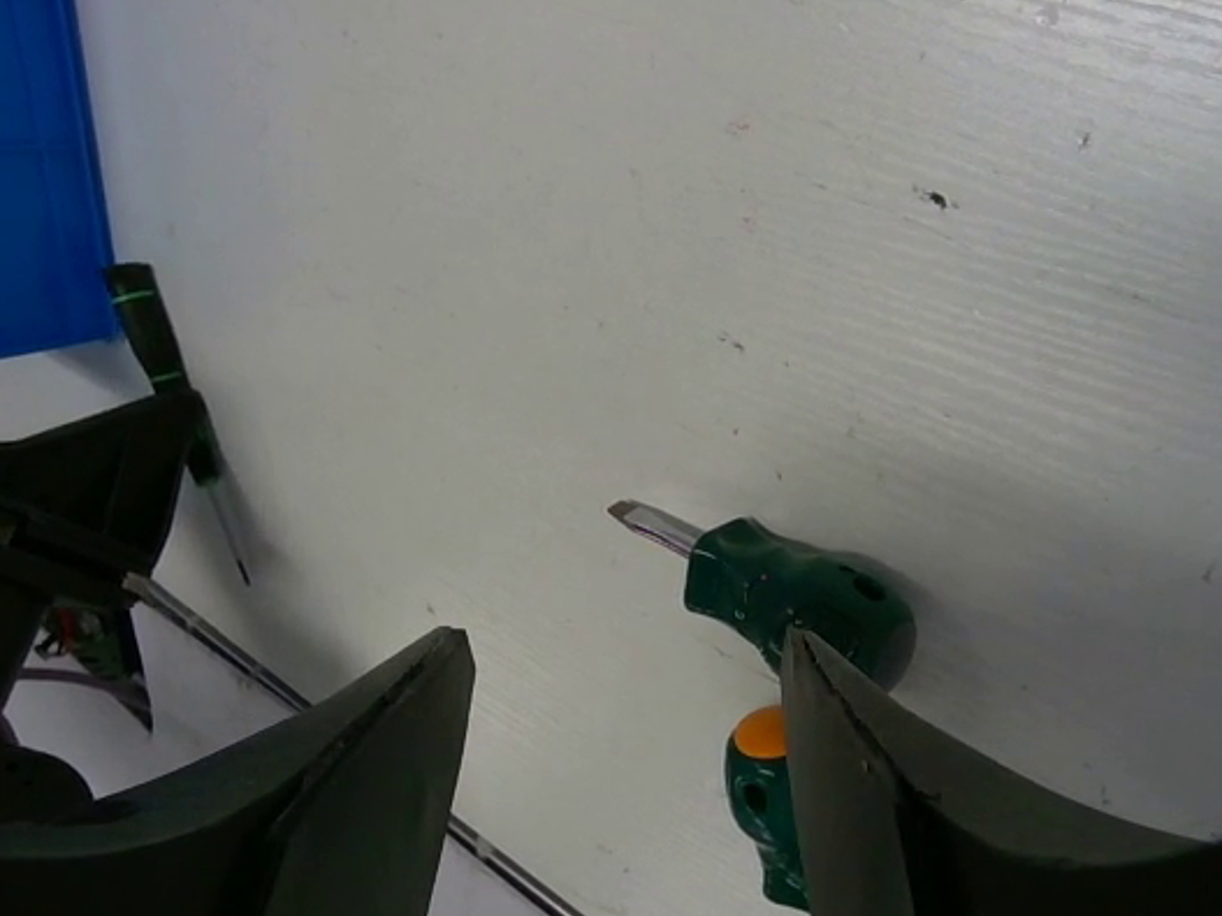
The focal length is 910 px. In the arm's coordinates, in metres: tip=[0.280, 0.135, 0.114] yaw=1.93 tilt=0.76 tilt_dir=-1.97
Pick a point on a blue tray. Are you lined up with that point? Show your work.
Blue tray: pixel (17, 242)
Going straight down, the gripper lands at: (873, 483)
Error right in the image ≈ -0.357 m
Error up in the image ≈ 0.044 m
Image right, in the arm's axes = (cos(yaw), sin(yaw)) = (cos(1.93), sin(1.93)) = (-0.352, 0.936)
Image up, in the arm's axes = (-sin(yaw), cos(yaw)) = (-0.936, -0.352)
Move = error right × image right + error up × image up = -0.357 × (-0.352, 0.936) + 0.044 × (-0.936, -0.352) = (0.084, -0.350) m
Goal = tip + move = (0.280, 0.135) + (0.084, -0.350) = (0.364, -0.215) m
Length of the move = √(0.084² + (-0.350)²) = 0.360 m
Lined up (within 0.02 m)? 0.360 ≥ 0.02, so no
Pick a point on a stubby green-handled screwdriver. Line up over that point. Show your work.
Stubby green-handled screwdriver: pixel (759, 580)
Going straight down, the gripper lands at: (873, 483)
Error right in the image ≈ -0.018 m
Error up in the image ≈ -0.023 m
Image right, in the arm's axes = (cos(yaw), sin(yaw)) = (cos(1.93), sin(1.93)) = (-0.352, 0.936)
Image up, in the arm's axes = (-sin(yaw), cos(yaw)) = (-0.936, -0.352)
Move = error right × image right + error up × image up = -0.018 × (-0.352, 0.936) + (-0.023) × (-0.936, -0.352) = (0.028, -0.009) m
Goal = tip + move = (0.280, 0.135) + (0.028, -0.009) = (0.308, 0.126) m
Length of the move = √(0.028² + (-0.009)²) = 0.029 m
Lined up before moving (within 0.02 m)? 0.029 ≥ 0.02, so no
